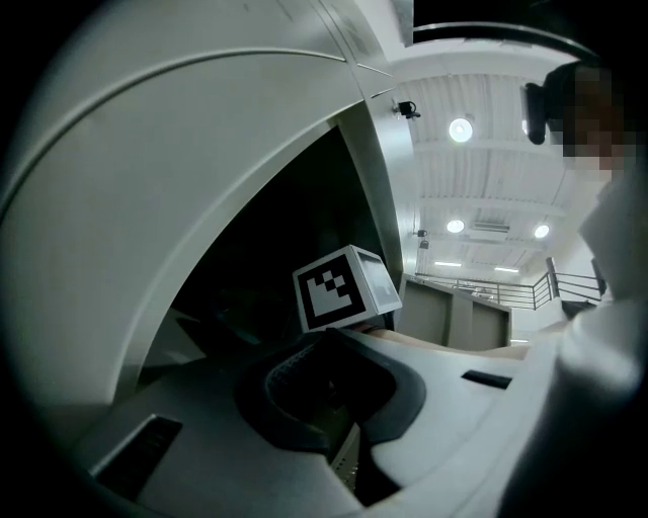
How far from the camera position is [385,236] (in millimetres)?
191

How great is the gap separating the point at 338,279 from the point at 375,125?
13.0cm

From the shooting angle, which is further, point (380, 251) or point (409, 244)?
point (409, 244)

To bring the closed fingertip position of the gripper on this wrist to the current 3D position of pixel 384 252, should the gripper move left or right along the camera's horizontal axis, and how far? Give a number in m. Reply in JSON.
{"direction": "right", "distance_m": 0.080}

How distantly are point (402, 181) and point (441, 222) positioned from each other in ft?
17.550

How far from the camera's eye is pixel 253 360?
0.203 feet

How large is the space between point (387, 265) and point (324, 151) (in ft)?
0.642

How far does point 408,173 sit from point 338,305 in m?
0.291

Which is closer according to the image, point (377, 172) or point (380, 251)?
point (377, 172)

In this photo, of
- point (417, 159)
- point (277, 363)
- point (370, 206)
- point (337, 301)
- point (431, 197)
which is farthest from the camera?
point (431, 197)

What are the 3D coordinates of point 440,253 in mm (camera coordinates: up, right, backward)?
(170, 4255, -4865)

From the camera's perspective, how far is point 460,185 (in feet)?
9.851

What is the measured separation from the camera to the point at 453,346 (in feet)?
0.596

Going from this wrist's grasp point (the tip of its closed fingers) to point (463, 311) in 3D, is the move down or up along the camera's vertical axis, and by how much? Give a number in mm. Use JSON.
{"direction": "down", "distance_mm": 38}

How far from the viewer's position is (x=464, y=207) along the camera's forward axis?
3299mm

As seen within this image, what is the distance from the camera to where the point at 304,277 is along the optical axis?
0.137 m

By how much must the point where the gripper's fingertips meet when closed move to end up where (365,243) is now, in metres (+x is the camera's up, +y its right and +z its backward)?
(0.076, 0.051, -0.114)

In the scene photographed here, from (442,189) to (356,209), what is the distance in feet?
16.049

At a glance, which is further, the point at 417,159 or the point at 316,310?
the point at 417,159

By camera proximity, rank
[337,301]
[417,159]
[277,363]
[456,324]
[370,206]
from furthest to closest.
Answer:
[417,159]
[456,324]
[370,206]
[337,301]
[277,363]

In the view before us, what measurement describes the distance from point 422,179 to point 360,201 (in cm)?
472.1

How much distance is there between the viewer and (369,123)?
94mm

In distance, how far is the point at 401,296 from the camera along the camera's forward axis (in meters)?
0.233

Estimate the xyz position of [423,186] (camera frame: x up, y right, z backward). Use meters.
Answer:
(2.008, 2.748, -3.628)

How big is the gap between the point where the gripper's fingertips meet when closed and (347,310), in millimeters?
17

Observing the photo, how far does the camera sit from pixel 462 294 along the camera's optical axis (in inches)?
8.45

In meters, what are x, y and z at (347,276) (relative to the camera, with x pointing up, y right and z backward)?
(-0.015, 0.017, -0.119)
